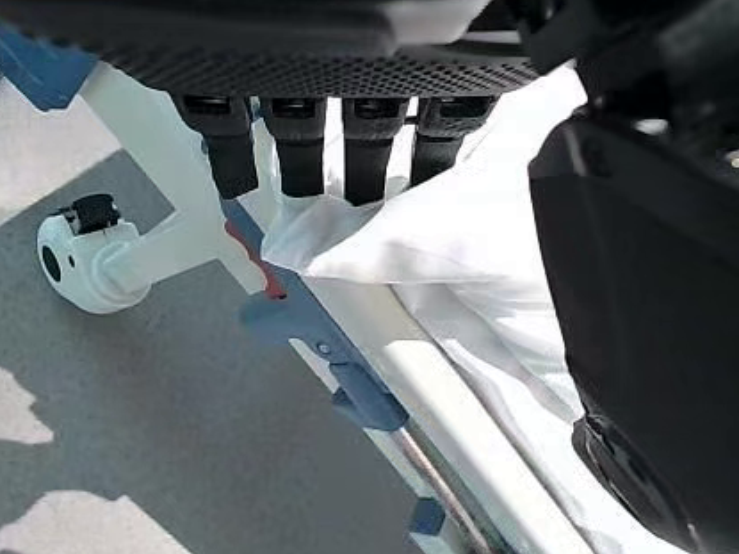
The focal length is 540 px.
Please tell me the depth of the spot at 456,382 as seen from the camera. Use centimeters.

20.2 cm.

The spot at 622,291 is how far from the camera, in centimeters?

6.8 cm.

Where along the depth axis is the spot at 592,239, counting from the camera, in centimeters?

6.8 cm.

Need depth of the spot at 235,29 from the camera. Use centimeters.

5.6 cm.

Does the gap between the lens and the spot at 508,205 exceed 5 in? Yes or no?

Yes.

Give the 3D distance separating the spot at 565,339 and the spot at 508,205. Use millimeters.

74 mm.

